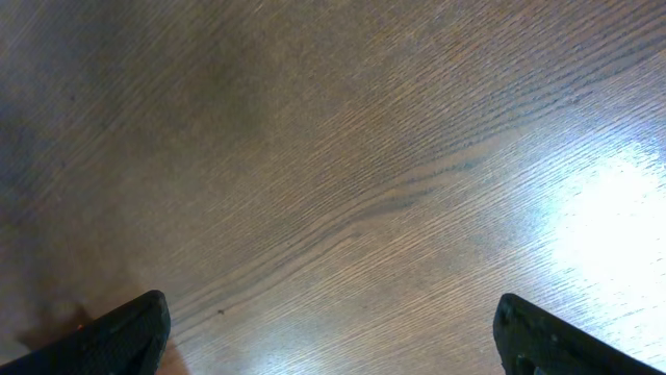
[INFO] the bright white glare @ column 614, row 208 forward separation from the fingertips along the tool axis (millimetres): 124
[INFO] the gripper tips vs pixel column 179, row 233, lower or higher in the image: lower
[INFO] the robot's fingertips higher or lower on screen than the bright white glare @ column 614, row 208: lower
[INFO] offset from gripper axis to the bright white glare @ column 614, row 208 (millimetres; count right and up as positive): 187, -34
